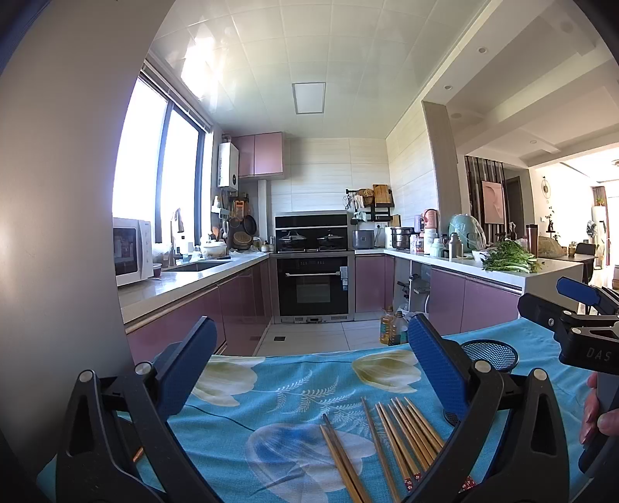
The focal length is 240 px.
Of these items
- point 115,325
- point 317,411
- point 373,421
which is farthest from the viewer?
point 115,325

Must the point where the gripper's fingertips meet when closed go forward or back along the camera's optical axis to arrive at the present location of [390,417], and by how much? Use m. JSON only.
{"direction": "forward", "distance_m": 0.114}

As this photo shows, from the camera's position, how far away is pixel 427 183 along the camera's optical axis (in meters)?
1.94

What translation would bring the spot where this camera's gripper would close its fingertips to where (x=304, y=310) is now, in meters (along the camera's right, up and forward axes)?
(-0.079, -0.611, 2.389)

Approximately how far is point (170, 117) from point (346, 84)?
1.53 m

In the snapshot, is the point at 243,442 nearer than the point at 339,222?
Yes

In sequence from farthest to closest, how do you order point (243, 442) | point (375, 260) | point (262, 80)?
point (375, 260), point (262, 80), point (243, 442)

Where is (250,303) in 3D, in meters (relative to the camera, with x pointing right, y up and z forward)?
(-0.466, -0.407, 1.737)

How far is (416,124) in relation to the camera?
194.2cm

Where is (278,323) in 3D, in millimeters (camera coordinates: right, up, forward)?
(-364, -804, 2511)

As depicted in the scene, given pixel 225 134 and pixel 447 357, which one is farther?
pixel 225 134

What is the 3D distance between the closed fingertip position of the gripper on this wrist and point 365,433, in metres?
0.22

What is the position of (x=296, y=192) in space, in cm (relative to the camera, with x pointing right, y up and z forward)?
(-19.7, 73.1, 298.2)

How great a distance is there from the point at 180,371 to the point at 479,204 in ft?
13.12

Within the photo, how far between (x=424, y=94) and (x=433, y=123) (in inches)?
11.08

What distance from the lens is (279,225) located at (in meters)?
2.90

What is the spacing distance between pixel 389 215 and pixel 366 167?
2.312 ft

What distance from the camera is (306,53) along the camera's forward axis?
1276 millimetres

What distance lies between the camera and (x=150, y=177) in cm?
139.9

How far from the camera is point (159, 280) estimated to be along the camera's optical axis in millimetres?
842

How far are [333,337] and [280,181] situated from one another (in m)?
2.00

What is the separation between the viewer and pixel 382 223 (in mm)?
2964

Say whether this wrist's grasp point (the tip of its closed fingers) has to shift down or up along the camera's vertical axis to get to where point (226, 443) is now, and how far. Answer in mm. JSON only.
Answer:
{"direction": "down", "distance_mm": 193}

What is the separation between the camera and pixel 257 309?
76.58 inches

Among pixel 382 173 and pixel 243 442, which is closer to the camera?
pixel 243 442

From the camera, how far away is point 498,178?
2971 millimetres

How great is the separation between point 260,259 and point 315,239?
80.6 cm
